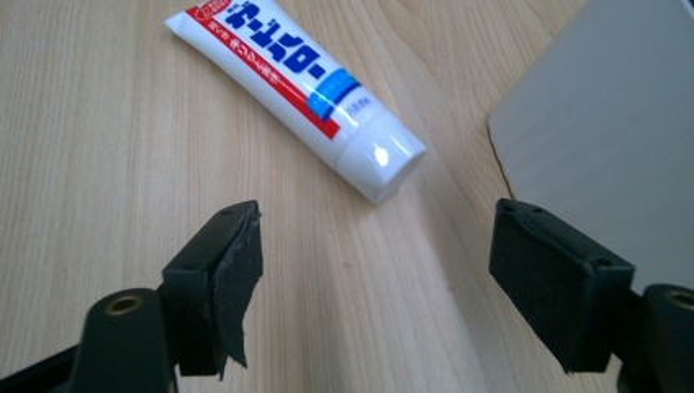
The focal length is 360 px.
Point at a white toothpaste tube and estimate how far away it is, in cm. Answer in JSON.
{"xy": [244, 33], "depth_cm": 18.2}
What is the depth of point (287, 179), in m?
0.18
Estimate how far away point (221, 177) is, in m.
0.18
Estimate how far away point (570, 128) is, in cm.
15.2
